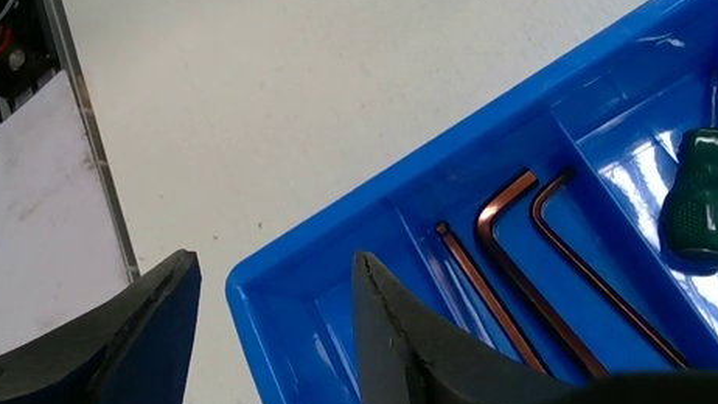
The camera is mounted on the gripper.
Operator: A point one quarter of the way from the thin green screwdriver seen at (709, 208) toward the brown hex key seen at (546, 193) lies on which side of the thin green screwdriver seen at (709, 208), right or left?
[a] right [b] left
Robot: [b]
Operator: After rotating the image 180 degrees, is the thin green screwdriver seen at (709, 208) on the left or right of the thin dark L-shaped hex key seen at (505, 198)?
[a] right [b] left
Robot: [b]
